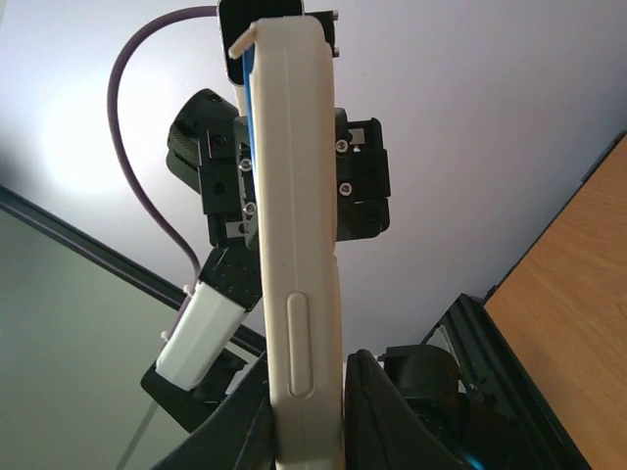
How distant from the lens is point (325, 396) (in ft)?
0.231

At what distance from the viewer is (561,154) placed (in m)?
0.592

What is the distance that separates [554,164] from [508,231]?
0.405ft

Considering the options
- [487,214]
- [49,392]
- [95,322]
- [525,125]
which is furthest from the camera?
[49,392]

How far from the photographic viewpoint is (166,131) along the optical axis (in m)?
0.661

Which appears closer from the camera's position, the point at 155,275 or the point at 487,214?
the point at 487,214

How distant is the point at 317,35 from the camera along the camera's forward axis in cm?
6.2

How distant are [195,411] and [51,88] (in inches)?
24.02

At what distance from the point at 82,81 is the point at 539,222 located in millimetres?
810

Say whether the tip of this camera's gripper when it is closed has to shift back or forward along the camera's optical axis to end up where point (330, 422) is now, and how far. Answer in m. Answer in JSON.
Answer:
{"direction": "back", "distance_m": 0.024}

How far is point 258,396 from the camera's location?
72 mm

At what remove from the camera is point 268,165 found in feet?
0.209

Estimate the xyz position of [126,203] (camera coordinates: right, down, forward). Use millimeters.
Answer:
(-349, -56, 715)

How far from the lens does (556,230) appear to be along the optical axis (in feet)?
1.717

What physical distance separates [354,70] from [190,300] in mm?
437

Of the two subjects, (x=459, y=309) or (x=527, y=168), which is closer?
(x=527, y=168)

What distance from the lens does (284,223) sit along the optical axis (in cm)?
6.5

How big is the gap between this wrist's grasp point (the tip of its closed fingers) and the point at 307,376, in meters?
0.027

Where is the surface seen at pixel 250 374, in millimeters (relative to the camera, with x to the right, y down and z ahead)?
(-13, 29, 78)

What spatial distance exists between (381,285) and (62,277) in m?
0.646

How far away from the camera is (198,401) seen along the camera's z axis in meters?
0.433

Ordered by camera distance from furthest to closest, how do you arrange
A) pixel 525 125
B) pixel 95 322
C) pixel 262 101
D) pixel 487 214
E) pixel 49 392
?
1. pixel 49 392
2. pixel 95 322
3. pixel 487 214
4. pixel 525 125
5. pixel 262 101

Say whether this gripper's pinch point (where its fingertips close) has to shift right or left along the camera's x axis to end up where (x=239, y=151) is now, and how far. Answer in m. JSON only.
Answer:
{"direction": "left", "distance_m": 0.038}

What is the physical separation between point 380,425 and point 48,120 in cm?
83.0

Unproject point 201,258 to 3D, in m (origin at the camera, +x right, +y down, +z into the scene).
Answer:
(-0.212, 0.049, 0.727)

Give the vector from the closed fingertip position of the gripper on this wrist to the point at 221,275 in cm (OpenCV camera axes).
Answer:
(-8.0, 0.4, 23.5)

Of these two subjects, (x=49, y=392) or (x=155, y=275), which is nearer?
(x=155, y=275)
